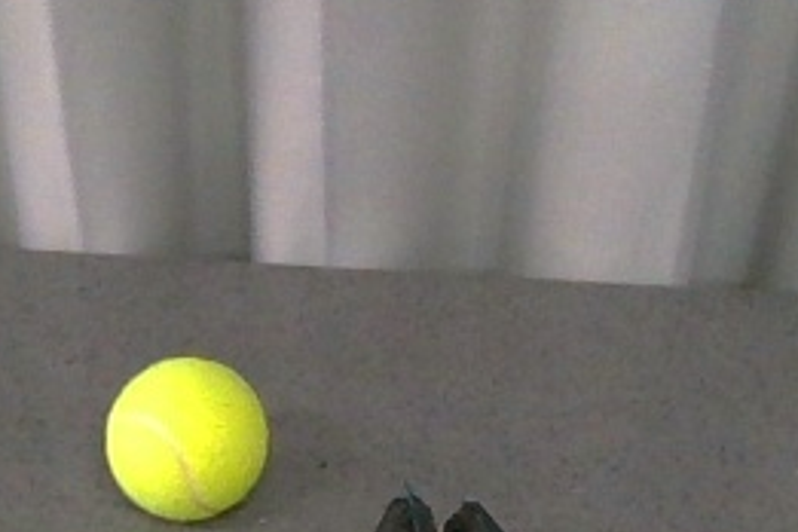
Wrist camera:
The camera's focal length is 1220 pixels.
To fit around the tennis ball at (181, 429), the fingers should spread 6.6 cm.
